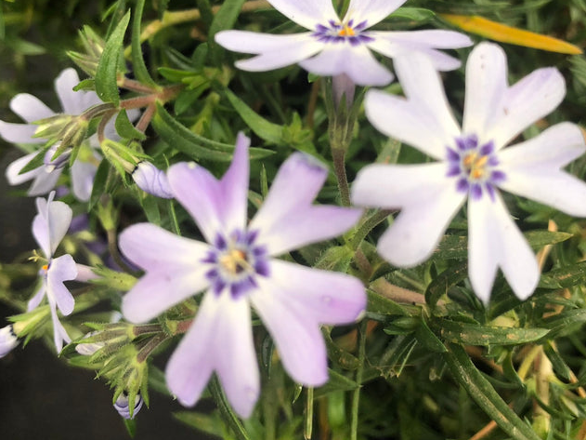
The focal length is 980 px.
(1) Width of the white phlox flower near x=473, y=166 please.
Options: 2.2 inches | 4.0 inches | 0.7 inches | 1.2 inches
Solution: 0.7 inches
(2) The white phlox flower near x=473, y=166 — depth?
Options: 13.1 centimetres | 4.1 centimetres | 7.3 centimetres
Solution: 7.3 centimetres
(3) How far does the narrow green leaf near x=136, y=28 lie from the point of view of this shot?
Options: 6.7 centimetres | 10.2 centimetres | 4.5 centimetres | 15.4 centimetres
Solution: 10.2 centimetres
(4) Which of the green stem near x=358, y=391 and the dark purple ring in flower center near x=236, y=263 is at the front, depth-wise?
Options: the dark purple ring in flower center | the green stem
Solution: the dark purple ring in flower center
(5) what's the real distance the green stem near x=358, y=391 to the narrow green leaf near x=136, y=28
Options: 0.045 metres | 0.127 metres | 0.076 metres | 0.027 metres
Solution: 0.045 metres
